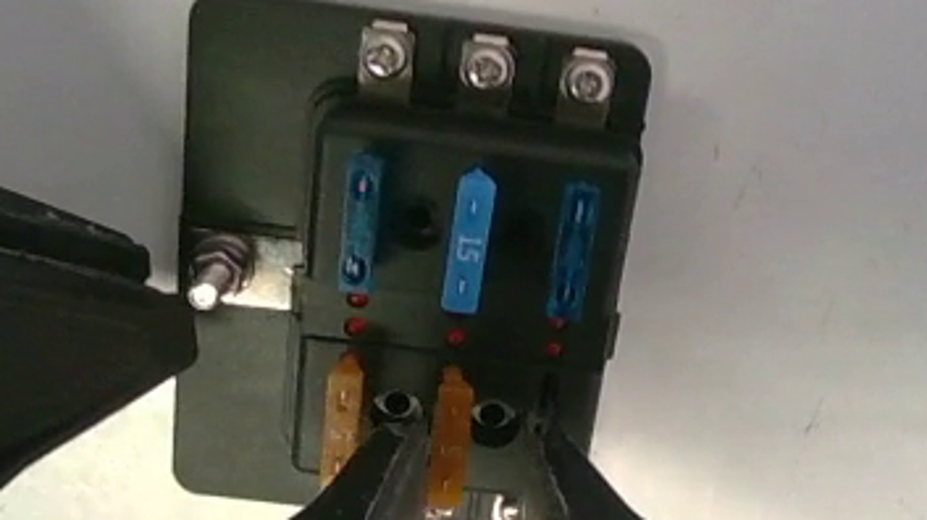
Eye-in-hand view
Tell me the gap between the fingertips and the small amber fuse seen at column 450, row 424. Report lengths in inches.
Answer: 0.4 in.
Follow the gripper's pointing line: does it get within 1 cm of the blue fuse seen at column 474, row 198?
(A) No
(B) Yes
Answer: A
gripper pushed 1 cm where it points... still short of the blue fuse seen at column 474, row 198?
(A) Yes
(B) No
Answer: A
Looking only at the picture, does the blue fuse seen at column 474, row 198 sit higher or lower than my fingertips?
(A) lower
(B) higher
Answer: B
